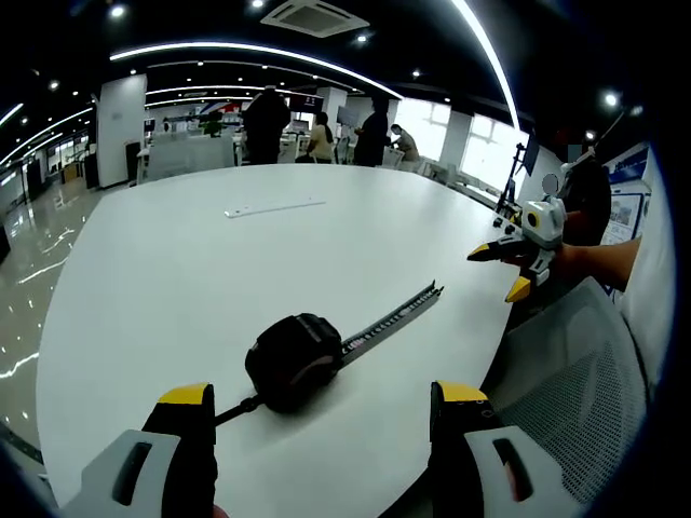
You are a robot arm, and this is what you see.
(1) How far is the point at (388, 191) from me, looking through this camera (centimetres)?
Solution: That's 95 cm.
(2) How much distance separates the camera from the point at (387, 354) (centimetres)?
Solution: About 27 cm from the camera.
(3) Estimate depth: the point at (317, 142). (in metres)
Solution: Depth: 3.42 m.
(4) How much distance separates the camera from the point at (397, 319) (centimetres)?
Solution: Looks like 31 cm.
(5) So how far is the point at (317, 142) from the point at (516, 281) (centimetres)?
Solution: It comes to 389 cm.
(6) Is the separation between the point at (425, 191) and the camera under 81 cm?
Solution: no
